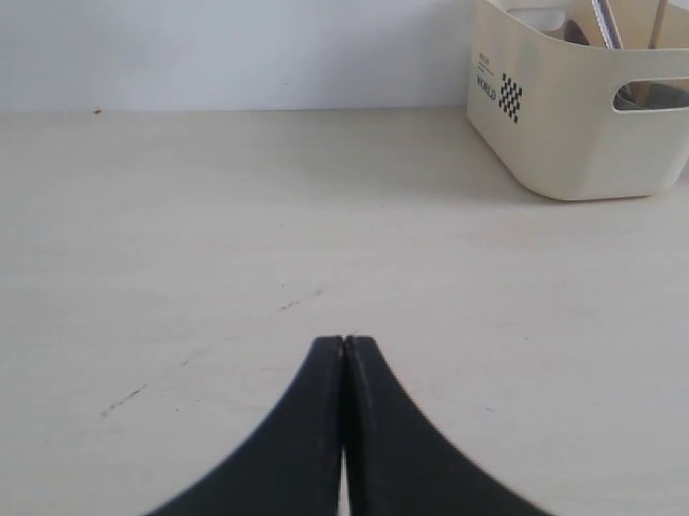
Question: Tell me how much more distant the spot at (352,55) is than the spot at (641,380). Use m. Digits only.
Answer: 0.284

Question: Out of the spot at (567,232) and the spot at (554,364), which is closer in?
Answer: spot at (554,364)

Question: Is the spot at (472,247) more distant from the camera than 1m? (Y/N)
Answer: N

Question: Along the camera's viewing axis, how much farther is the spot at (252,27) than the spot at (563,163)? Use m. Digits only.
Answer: 0.126

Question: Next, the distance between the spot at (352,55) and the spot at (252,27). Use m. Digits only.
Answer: 0.117

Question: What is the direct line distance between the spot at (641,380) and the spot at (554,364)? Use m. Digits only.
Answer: 0.050

